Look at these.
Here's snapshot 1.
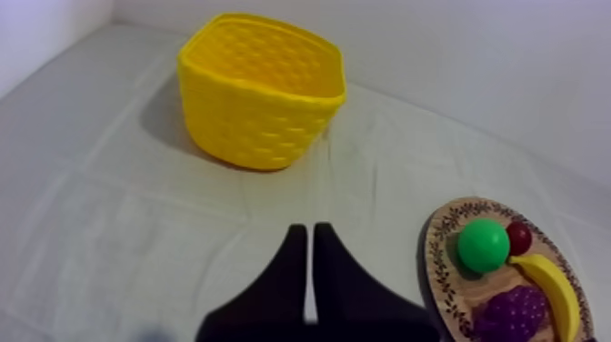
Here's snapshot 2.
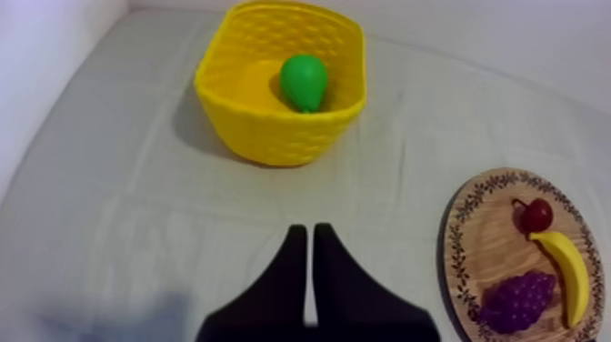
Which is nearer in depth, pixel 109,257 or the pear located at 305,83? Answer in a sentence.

That's pixel 109,257.

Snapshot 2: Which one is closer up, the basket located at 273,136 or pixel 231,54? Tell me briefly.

Looks like the basket located at 273,136.

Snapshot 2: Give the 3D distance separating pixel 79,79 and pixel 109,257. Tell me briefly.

Around 32.0 cm, point to point.

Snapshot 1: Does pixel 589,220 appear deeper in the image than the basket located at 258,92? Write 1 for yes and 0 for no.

1

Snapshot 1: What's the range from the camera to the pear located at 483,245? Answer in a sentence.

It's 36.8 cm away.

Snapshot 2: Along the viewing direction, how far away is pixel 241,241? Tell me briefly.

Somewhere near 39.9 cm.

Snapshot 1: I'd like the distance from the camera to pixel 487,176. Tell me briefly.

Depth: 58.3 cm.

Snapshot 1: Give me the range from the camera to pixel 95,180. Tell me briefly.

33.9 cm or so.

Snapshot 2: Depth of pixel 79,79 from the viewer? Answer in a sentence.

I'd estimate 48.5 cm.

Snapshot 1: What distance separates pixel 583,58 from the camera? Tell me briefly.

Looks like 57.0 cm.

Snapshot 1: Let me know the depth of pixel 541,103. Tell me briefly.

Somewhere near 65.3 cm.

